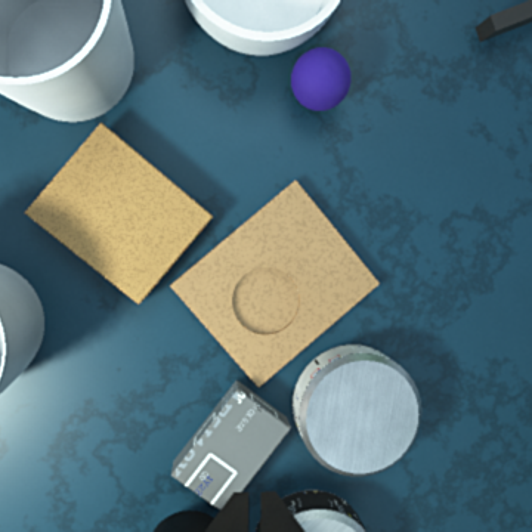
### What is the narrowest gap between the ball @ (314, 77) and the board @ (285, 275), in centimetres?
5

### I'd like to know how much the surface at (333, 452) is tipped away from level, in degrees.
0

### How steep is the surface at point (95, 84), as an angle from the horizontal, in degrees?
88

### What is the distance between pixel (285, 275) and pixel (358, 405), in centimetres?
10

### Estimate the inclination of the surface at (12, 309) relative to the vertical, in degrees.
1

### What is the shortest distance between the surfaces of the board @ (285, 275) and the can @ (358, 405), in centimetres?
1

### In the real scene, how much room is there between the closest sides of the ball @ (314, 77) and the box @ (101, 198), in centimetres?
10

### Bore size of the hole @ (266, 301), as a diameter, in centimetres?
5

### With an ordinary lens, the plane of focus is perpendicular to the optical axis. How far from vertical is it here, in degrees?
83

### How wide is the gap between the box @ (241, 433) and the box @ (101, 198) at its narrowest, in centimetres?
9

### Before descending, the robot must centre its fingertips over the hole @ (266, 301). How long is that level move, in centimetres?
3

